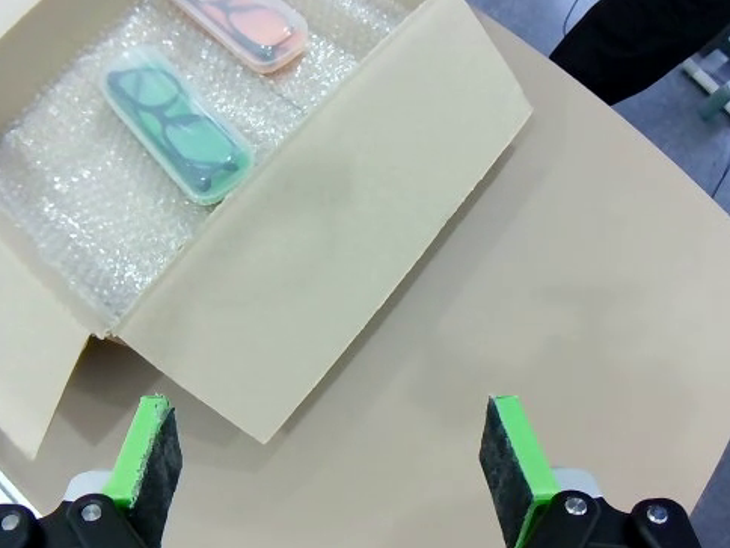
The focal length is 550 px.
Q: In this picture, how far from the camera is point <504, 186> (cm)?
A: 44.7 centimetres
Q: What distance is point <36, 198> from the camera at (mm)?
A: 390 millimetres
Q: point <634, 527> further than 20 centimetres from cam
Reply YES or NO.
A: NO
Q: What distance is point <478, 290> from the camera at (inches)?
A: 16.6 inches
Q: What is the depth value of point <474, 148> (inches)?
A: 15.9 inches
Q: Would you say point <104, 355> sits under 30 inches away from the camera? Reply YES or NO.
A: YES
